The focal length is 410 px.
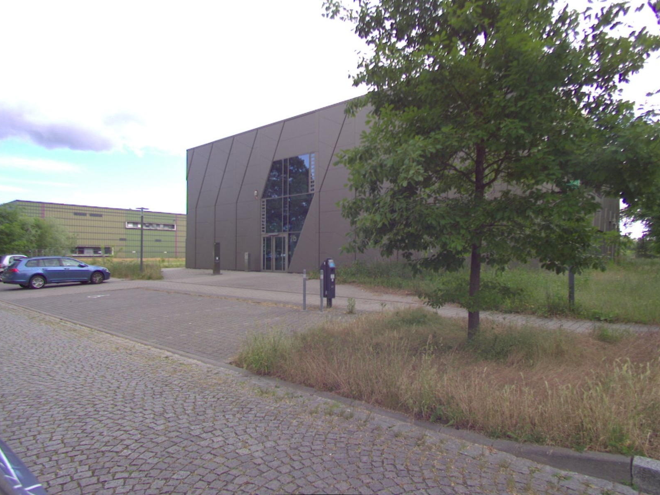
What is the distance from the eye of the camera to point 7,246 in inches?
1091

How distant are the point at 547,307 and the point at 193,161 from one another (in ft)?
100

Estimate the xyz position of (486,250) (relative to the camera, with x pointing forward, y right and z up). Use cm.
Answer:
(595, 225, -4)

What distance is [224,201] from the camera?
3126cm

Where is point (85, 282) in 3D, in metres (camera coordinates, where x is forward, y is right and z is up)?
(20.64, -12.36, -1.70)

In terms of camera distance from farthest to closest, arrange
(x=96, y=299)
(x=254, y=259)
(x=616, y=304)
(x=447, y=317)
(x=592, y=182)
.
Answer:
1. (x=254, y=259)
2. (x=96, y=299)
3. (x=616, y=304)
4. (x=447, y=317)
5. (x=592, y=182)

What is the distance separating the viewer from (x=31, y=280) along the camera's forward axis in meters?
18.9

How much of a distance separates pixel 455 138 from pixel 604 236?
3.62 metres

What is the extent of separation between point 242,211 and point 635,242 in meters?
25.8

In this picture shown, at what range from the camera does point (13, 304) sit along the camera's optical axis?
14050 mm

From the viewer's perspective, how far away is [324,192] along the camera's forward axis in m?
24.6

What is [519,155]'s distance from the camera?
580 centimetres

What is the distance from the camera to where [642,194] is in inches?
199

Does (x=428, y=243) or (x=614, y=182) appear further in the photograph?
(x=428, y=243)

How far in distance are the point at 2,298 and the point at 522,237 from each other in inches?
736

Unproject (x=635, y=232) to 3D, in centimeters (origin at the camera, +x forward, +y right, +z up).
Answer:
(663, 487, 24)

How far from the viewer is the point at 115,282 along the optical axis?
882 inches

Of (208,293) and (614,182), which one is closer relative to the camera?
(614,182)

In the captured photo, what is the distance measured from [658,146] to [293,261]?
22.8 metres

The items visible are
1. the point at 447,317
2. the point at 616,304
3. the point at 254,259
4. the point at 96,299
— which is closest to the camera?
the point at 447,317

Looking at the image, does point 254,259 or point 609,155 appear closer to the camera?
point 609,155

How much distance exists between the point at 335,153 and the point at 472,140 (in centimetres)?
168

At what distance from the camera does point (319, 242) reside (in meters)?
24.9
